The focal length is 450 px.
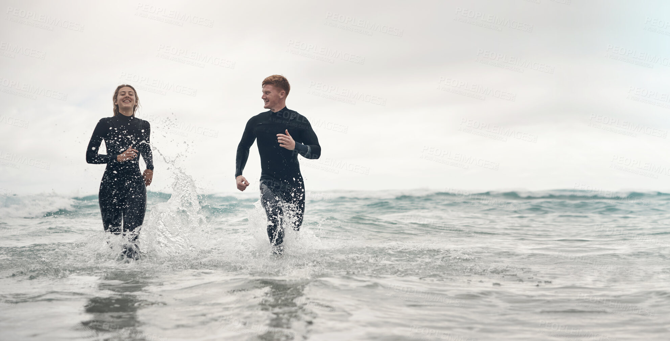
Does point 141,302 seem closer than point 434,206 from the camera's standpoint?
Yes

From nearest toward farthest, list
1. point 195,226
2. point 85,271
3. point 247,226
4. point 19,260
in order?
point 85,271 < point 19,260 < point 195,226 < point 247,226

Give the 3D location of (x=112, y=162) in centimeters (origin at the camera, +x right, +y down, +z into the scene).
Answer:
(-268, -10, 537)

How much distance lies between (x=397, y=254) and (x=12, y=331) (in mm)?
4941

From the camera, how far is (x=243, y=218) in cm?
1267

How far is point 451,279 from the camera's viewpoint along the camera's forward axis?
17.1ft

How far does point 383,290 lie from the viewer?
450cm

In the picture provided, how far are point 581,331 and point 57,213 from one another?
50.7 feet

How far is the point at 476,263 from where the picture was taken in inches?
248

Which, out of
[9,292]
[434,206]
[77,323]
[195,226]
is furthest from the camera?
[434,206]

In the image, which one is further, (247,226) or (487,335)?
(247,226)

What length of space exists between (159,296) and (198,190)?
303 centimetres

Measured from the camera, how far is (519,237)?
32.0 feet

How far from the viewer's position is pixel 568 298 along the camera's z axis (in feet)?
14.8

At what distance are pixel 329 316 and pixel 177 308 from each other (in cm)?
132

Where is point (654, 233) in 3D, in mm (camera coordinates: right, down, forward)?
(7405, 1467, 10359)

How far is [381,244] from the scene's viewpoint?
8.11 meters

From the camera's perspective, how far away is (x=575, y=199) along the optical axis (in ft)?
66.1

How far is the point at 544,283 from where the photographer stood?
5211 millimetres

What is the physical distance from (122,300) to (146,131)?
7.69ft

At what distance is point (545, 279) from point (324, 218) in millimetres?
7643

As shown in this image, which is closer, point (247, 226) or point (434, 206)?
point (247, 226)

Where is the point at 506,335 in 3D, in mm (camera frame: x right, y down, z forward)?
(1314, 1263, 3424)
